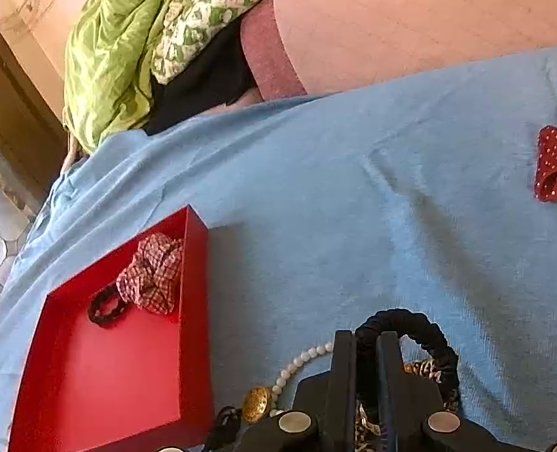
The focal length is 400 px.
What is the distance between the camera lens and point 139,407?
0.931 ft

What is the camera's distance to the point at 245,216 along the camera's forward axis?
0.403 metres

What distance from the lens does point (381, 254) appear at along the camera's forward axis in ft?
0.899

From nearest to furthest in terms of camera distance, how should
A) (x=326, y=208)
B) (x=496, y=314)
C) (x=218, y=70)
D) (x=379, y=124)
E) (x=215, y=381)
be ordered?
(x=496, y=314) → (x=215, y=381) → (x=326, y=208) → (x=379, y=124) → (x=218, y=70)

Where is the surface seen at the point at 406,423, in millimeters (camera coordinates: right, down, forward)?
(26, 43, 76)

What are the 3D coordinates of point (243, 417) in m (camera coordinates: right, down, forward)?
(-0.026, 0.119, 0.232)

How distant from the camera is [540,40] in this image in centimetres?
38.4

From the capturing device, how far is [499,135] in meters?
0.297

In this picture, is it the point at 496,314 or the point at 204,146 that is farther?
the point at 204,146

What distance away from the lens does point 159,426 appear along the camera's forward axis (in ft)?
0.712

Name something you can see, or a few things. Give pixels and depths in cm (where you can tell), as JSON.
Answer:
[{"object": "checked scrunchie", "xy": [150, 275], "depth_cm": 35.6}, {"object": "red tray", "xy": [104, 388], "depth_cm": 32.2}, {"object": "small black hair tie", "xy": [104, 306]}, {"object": "black braided hair band", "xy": [412, 330]}]

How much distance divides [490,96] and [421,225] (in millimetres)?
185

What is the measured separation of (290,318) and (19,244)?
1.142 meters

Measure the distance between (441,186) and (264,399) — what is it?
0.202 meters

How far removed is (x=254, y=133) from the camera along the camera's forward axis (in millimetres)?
543

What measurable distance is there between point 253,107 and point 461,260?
438 millimetres

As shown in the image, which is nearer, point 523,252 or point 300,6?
point 523,252

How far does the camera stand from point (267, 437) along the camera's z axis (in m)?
0.074
